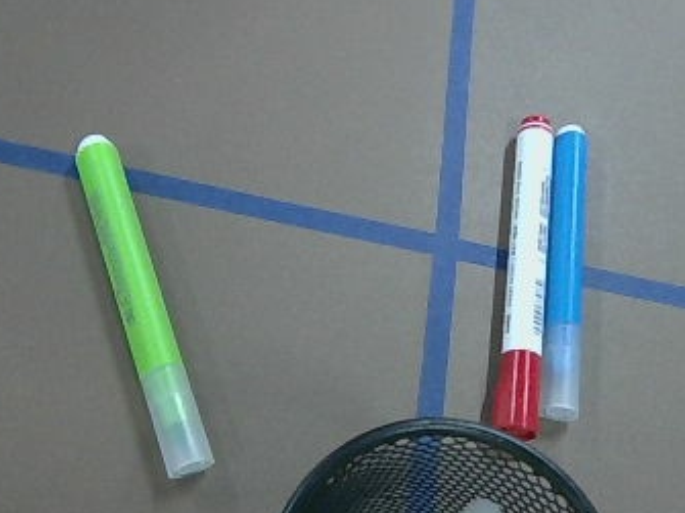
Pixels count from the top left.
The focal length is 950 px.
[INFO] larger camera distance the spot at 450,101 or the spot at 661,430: the spot at 450,101
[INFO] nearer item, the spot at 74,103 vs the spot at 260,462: the spot at 260,462
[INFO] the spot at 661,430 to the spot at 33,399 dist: 231 millimetres
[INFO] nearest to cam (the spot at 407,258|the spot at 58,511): the spot at 58,511
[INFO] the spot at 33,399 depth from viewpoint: 325 millimetres
